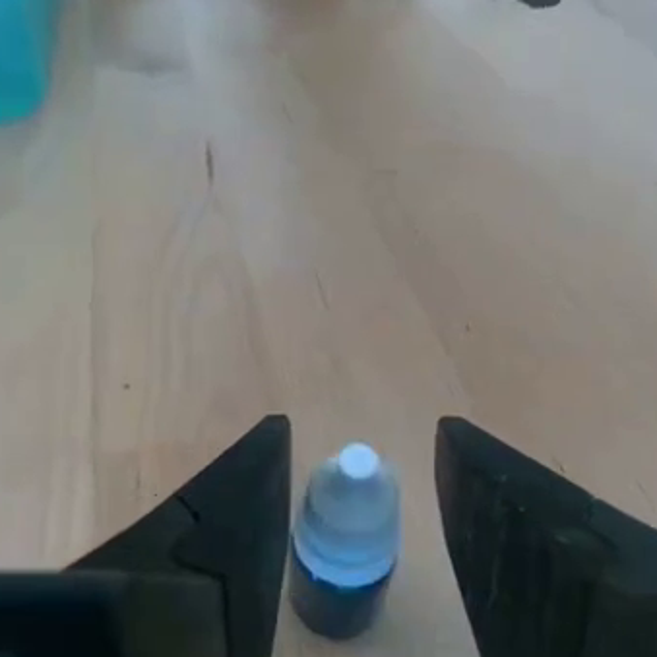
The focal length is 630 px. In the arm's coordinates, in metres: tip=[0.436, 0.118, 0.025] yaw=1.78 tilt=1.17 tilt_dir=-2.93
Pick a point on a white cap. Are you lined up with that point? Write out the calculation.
White cap: at (357, 458)
Where the gripper would land if lowered vertically: (359, 552)
Gap right in the picture: about -0.003 m
Gap up in the picture: about -0.009 m, after correcting for the viewing angle (in raw pixels, the point is above the landing spot)
Picture right, in the arm's axes = (cos(yaw), sin(yaw)) = (cos(1.78), sin(1.78)) = (-0.208, 0.978)
Picture up, in the arm's axes = (-sin(yaw), cos(yaw)) = (-0.978, -0.208)
Move = gap right * picture right + gap up * picture up = -0.003 * (-0.208, 0.978) + (-0.009) * (-0.978, -0.208) = (0.009, -0.001) m
New position = tip + move = (0.436, 0.118) + (0.009, -0.001) = (0.445, 0.117) m
Distance to move = sqrt(0.009^2 + (-0.001)^2) = 0.009 m
Lined up (within 0.02 m)? 0.009 < 0.02, so yes
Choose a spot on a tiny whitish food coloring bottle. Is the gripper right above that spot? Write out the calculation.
Tiny whitish food coloring bottle: at (344, 539)
Where the gripper would land if lowered vertically: (359, 552)
Gap right in the picture: about -0.005 m
Gap up in the picture: about -0.016 m, after correcting for the viewing angle (in raw pixels, the point is above the landing spot)
Picture right, in the arm's axes = (cos(yaw), sin(yaw)) = (cos(1.78), sin(1.78)) = (-0.208, 0.978)
Picture up, in the arm's axes = (-sin(yaw), cos(yaw)) = (-0.978, -0.208)
Move = gap right * picture right + gap up * picture up = -0.005 * (-0.208, 0.978) + (-0.016) * (-0.978, -0.208) = (0.017, -0.002) m
New position = tip + move = (0.436, 0.118) + (0.017, -0.002) = (0.453, 0.116) m
Distance to move = sqrt(0.017^2 + (-0.002)^2) = 0.017 m
Lined up (within 0.02 m)? 0.017 < 0.02, so yes
